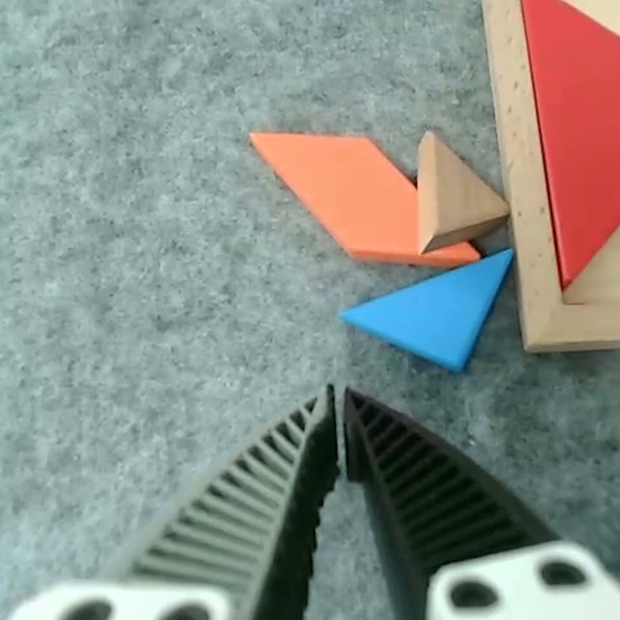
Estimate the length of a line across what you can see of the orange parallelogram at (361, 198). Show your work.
Actual size ≈ 2.6 cm
Edge pixels: (328, 231), (395, 165)
Apparent size = sqrt((395 - 328)^2 + (231 - 165)^2) = 94 px
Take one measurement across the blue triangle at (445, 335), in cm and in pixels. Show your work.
Actual size ≈ 2.5 cm
Edge pixels: (424, 279), (459, 369)
Apparent size = sqrt((459 - 424)^2 + (369 - 279)^2) = 97 px
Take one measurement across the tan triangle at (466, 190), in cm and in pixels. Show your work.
Actual size ≈ 2.1 cm
Edge pixels: (417, 192), (494, 189)
Apparent size = sqrt((494 - 417)^2 + (192 - 189)^2) = 77 px
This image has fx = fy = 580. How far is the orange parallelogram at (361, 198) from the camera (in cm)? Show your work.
Distance from the camera = focal length * actual size / apparent size = 580 * 2.6 / 94 = 16.0 cm
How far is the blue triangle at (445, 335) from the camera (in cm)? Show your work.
Distance from the camera = focal length * actual size / apparent size = 580 * 2.5 / 97 = 14.9 cm
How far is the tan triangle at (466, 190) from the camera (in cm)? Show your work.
Distance from the camera = focal length * actual size / apparent size = 580 * 2.1 / 77 = 15.8 cm
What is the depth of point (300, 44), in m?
0.18
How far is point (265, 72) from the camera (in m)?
0.18
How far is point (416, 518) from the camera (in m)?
0.09
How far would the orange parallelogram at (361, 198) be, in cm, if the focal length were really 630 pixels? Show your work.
Distance from the camera = focal length * actual size / apparent size = 630 * 2.6 / 94 = 17.4 cm
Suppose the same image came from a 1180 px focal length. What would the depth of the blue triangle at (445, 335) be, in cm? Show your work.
Distance from the camera = focal length * actual size / apparent size = 1180 * 2.5 / 97 = 30.4 cm
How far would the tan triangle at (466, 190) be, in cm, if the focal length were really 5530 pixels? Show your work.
Distance from the camera = focal length * actual size / apparent size = 5530 * 2.1 / 77 = 150.8 cm
